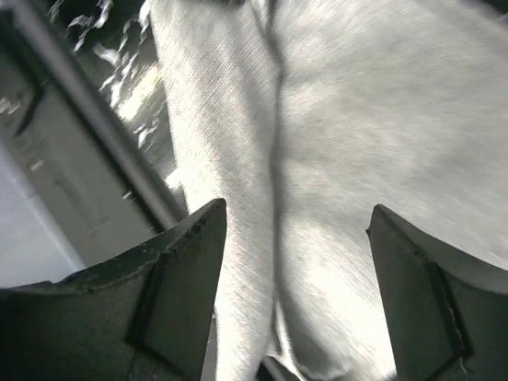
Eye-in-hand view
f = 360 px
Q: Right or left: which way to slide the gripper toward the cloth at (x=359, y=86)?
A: right
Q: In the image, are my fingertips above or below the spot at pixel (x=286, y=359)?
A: above
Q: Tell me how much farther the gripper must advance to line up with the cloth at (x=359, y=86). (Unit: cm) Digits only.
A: 5.5
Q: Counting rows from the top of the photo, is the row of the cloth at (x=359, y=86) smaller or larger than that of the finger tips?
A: smaller
